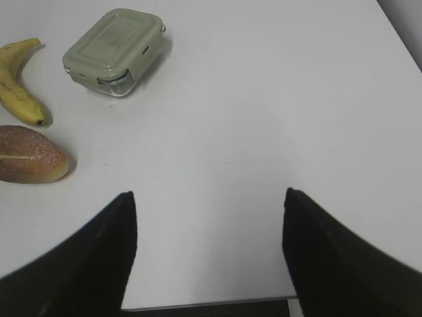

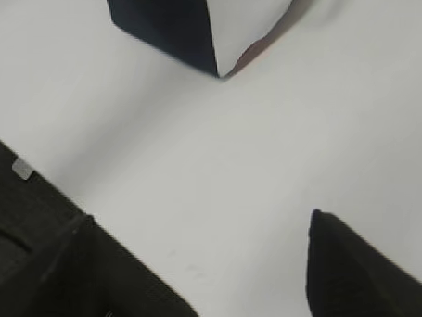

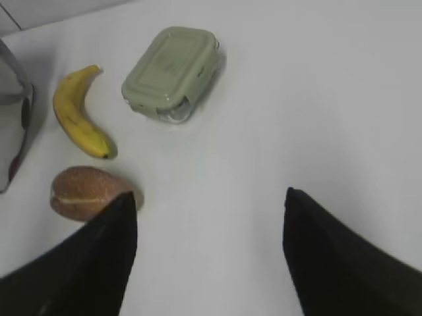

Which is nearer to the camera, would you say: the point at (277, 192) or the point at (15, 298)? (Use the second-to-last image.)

The point at (15, 298).

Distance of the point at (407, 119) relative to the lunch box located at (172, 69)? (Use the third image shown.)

29.2 cm.

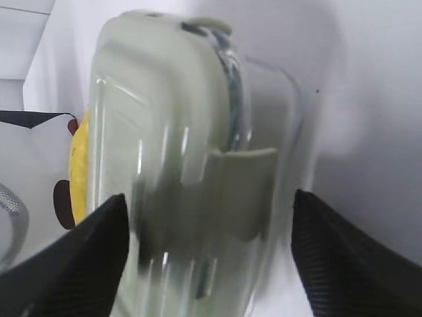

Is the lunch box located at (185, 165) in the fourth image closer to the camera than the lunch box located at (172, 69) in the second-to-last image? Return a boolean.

True

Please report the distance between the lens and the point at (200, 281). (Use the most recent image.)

11.5 cm.

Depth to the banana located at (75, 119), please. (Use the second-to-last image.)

47.2 cm.

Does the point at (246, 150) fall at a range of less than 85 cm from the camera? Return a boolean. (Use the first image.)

True

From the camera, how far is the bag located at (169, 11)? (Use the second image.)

40.7 cm.

